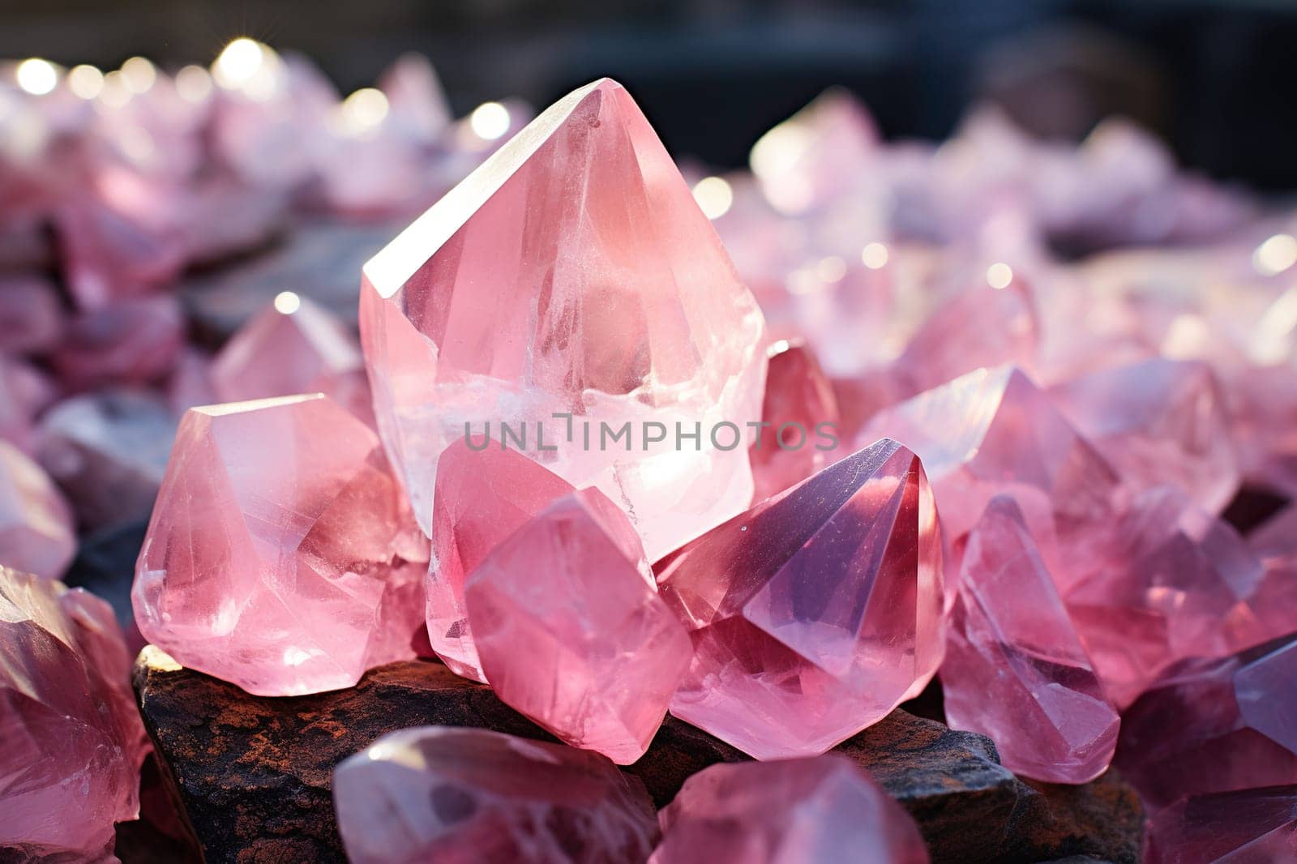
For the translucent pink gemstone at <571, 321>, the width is 55 mm.
